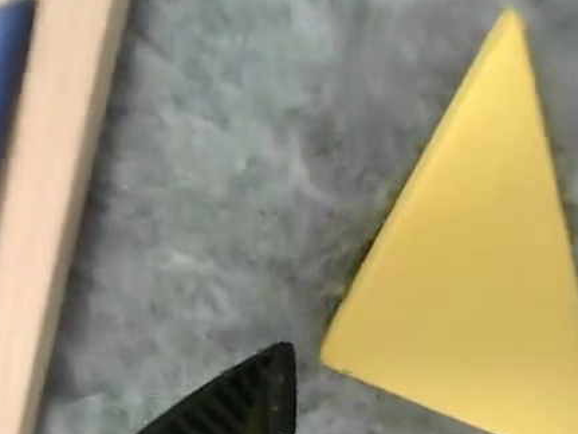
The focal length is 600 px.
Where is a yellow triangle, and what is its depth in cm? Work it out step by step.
Location: (482, 268)
Endpoints: (346, 292), (570, 244)
Span in the image = √((570 − 346)² + (292 − 244)²) = 229 px
Physical span ≈ 4.3 cm
Depth = focal length × physical span ÷ span in the image = 600 × 4.3 ÷ 229 = 11.3 cm
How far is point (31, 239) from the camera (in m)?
0.112
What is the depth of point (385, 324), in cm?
11.8
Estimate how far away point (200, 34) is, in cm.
10.5
